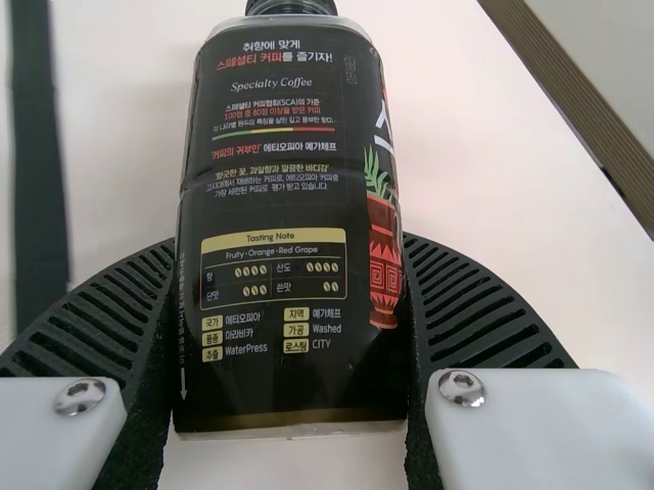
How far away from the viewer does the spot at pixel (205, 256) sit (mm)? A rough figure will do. 90
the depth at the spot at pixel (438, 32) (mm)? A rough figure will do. 281
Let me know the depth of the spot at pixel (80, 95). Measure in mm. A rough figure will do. 190
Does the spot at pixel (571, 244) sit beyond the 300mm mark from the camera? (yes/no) No.
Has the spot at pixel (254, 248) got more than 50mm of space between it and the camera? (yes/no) Yes.
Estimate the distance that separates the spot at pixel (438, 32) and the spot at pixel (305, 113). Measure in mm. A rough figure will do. 235
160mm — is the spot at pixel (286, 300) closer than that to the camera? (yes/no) Yes.
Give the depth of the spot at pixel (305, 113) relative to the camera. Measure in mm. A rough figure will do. 96
